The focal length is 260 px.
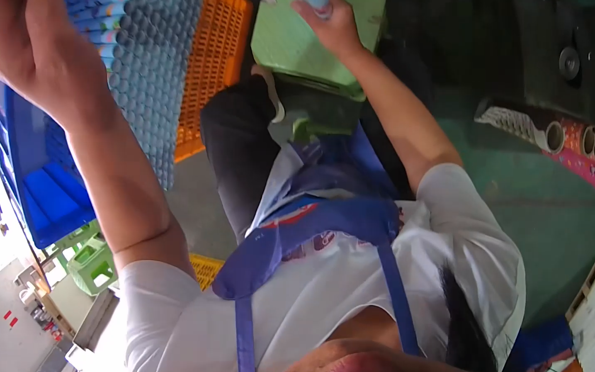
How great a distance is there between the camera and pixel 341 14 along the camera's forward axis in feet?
1.012

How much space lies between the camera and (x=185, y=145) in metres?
0.831

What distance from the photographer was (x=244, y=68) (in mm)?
977

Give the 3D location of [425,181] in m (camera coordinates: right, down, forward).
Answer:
(0.184, -0.007, 0.334)

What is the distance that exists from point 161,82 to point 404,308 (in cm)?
62.5

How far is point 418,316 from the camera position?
0.176 meters

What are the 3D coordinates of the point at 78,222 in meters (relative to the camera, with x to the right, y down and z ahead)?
(-0.525, 0.088, 0.442)

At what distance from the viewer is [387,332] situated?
0.176 metres

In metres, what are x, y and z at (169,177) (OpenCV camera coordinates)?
(-0.377, -0.025, 0.685)

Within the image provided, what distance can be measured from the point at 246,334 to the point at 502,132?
120.1cm

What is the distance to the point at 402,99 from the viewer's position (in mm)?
355

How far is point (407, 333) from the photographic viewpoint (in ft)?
0.537

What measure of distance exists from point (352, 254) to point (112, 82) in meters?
0.512

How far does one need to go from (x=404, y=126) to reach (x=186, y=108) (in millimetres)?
675

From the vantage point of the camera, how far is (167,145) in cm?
62.8

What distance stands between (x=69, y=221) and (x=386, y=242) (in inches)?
26.63

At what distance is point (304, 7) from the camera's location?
1.022 feet

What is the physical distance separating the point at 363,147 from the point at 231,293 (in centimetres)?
37.9
